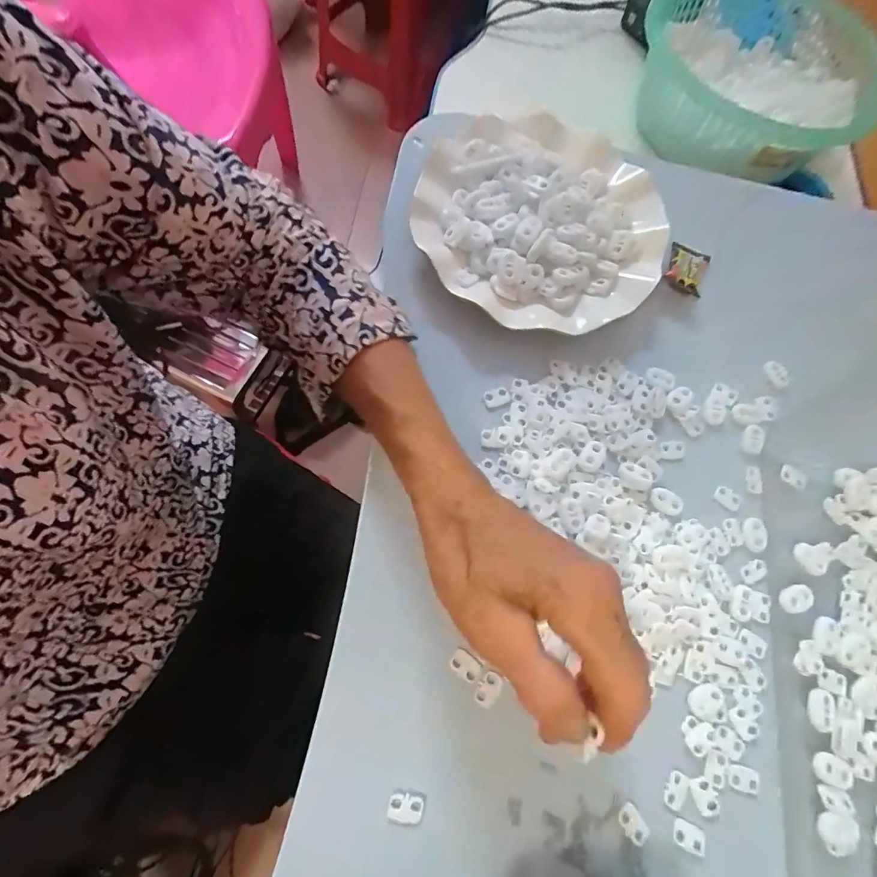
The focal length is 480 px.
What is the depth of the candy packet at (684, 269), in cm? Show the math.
Endpoints: (692, 248), (679, 292)
Physical size ≈ 3.4 cm
Size in pixels = sqrt((692 - 679)^2 + (292 - 248)^2) = 46 px
Distance = focal length * physical size / size in pixels = 480 * 3.4 / 46 = 35.5 cm
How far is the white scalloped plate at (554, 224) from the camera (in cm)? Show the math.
Endpoints: (408, 223), (669, 224)
Physical size ≈ 19.7 cm
Size in pixels = sqrt((669 - 408)^2 + (224 - 223)^2) = 261 px
Distance = focal length * physical size / size in pixels = 480 * 19.7 / 261 = 36.2 cm
